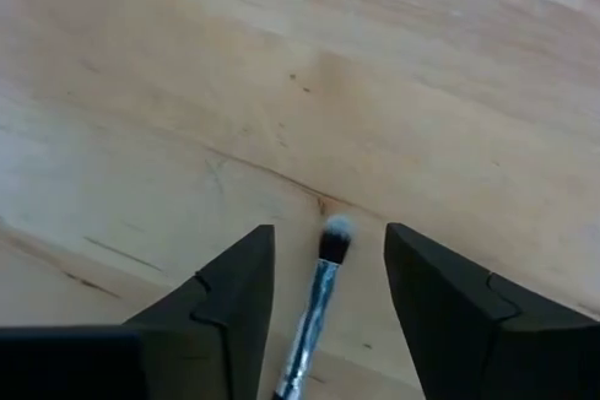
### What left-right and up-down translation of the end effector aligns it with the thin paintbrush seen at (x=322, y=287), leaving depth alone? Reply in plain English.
Along its own axes, the gripper should go toward the thin paintbrush seen at (x=322, y=287) by 0.4 centimetres to the left and 1.9 centimetres down.

